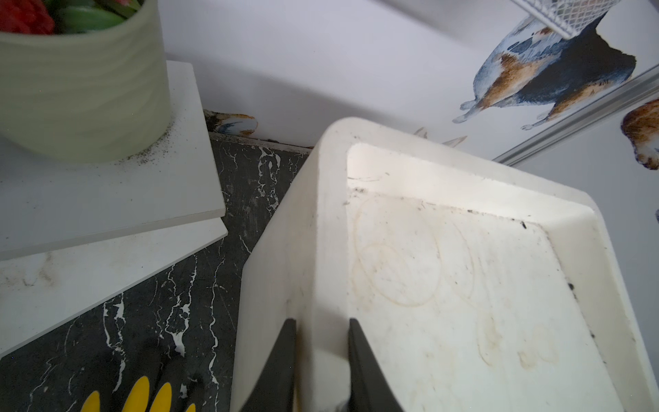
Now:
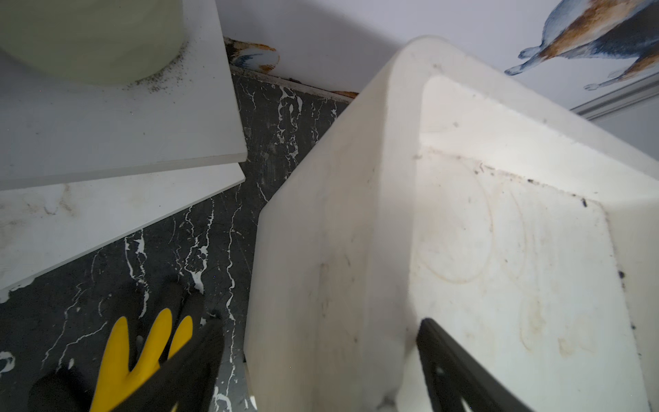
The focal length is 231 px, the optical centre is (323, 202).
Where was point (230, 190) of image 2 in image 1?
[213, 245]
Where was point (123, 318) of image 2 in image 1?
[94, 394]
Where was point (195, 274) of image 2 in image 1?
[176, 335]
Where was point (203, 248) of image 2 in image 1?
[185, 307]
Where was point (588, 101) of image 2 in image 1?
[528, 138]
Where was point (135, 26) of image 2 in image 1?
[129, 117]
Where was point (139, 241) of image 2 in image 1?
[119, 306]
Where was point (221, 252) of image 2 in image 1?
[204, 308]
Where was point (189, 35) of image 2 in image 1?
[175, 116]
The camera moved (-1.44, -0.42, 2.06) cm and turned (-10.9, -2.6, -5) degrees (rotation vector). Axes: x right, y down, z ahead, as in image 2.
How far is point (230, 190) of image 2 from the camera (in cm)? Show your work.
Match in image 1: (213, 245)
Lens distortion: small
Without the rotation = (213, 245) rotated by (10.9, 2.6, 5) degrees = (226, 191)
Parallax in x = 226 - 230 = -4 px, too small to triangulate
Depth: about 30.6 cm
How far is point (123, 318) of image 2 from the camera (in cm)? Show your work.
Match in image 1: (94, 394)
Lens distortion: small, but non-square pixels can throw off triangulation
Depth: about 22.5 cm
